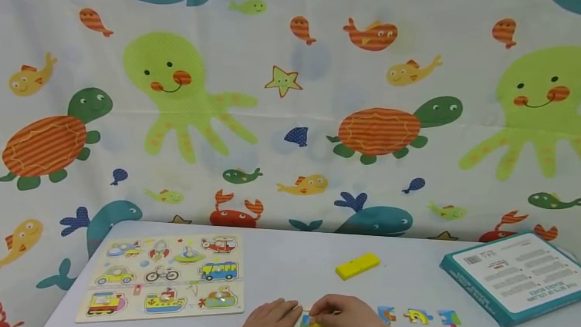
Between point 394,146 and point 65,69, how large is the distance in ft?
1.968

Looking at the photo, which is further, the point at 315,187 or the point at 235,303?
the point at 315,187

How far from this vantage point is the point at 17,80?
555 mm

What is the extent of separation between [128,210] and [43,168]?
23.0 centimetres

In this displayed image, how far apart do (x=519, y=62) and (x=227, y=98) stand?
18.86 inches

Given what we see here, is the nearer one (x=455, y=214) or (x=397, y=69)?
(x=397, y=69)

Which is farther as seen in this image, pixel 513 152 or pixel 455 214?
pixel 455 214

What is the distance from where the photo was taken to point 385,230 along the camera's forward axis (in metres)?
0.854

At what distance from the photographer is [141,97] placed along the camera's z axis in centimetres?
67.0

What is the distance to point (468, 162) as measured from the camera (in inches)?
28.59

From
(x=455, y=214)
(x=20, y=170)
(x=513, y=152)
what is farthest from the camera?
(x=455, y=214)

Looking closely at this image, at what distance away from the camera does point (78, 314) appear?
591 mm

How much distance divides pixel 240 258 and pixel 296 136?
0.298 m

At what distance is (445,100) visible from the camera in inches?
26.23

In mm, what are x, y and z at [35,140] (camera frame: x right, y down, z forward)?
(-433, -44, 601)

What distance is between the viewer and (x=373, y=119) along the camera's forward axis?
27.31 inches

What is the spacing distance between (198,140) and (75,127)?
222mm

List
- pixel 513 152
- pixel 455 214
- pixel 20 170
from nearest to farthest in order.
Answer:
pixel 20 170 → pixel 513 152 → pixel 455 214

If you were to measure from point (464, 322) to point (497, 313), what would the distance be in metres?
0.060

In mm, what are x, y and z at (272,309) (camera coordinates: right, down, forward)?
(-30, 275, 586)

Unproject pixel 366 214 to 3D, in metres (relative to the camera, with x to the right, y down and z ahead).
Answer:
(0.175, 0.130, 0.835)

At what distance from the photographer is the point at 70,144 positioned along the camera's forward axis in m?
0.660

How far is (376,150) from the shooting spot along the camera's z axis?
733 mm
